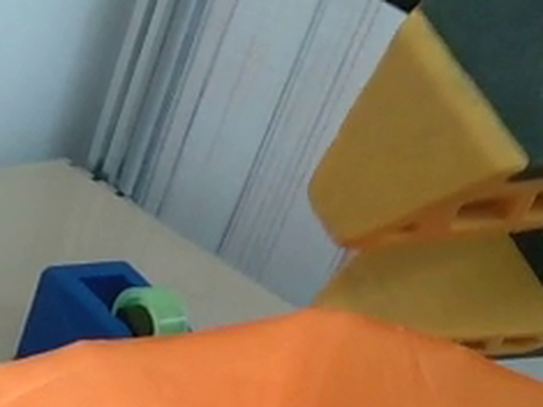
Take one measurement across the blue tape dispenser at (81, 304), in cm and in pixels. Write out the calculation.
Physical size ≈ 7.6 cm
Endpoints: (29, 313), (168, 291)
Apparent size = √((168 - 29)² + (313 - 291)²) = 141 px
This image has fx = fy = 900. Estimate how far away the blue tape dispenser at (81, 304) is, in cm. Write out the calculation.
Distance from the camera = focal length · physical size / apparent size = 900 · 7.6 / 141 = 48.5 cm
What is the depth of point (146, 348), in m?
0.165
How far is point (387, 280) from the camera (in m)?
0.241
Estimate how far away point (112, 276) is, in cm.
48.7
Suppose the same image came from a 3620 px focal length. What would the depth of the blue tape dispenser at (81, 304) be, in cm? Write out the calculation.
Distance from the camera = focal length · physical size / apparent size = 3620 · 7.6 / 141 = 195.1 cm
